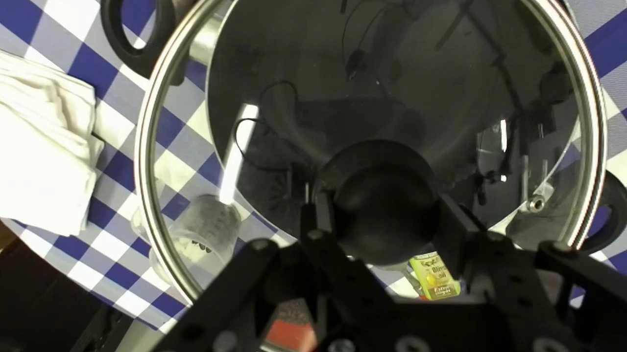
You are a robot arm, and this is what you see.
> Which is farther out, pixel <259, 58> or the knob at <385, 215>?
pixel <259, 58>
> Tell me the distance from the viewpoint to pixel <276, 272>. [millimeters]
112
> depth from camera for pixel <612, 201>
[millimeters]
254
